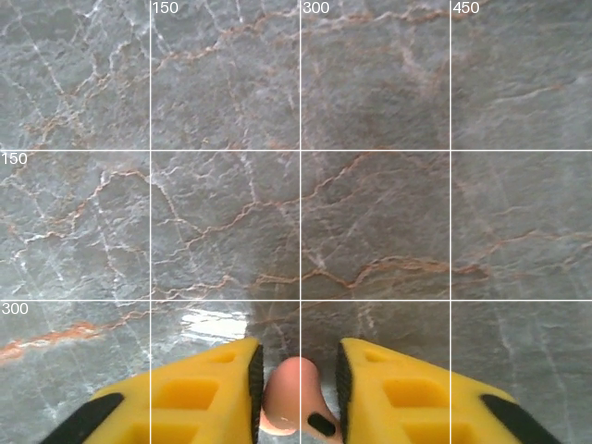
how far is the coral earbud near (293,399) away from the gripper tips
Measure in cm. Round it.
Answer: 1 centimetre.
